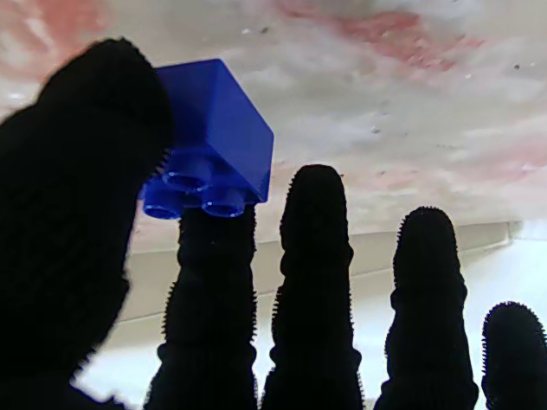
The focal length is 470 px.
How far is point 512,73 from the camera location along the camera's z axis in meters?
0.165

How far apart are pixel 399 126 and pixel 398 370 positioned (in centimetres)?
11.2

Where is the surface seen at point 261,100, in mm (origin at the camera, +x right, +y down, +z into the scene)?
(-4, -41, 187)

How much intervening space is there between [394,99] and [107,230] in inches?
5.67

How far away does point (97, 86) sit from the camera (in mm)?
75

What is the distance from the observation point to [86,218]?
0.206ft

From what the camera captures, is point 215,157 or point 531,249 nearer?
point 215,157

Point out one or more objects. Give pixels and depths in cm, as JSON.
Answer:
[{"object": "small blue brick", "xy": [214, 138], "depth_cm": 10.5}]

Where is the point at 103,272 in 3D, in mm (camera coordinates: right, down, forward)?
(-22, 9, 64)

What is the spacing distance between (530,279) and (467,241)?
0.052 meters

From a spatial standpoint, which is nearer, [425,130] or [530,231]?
[425,130]

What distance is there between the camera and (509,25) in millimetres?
141

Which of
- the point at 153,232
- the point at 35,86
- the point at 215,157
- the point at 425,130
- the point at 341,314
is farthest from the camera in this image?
the point at 153,232

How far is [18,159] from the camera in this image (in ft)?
0.202

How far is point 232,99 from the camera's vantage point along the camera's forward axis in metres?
0.113

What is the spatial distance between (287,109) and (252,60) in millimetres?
37

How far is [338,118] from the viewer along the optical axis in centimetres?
20.0

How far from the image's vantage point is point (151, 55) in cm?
16.1
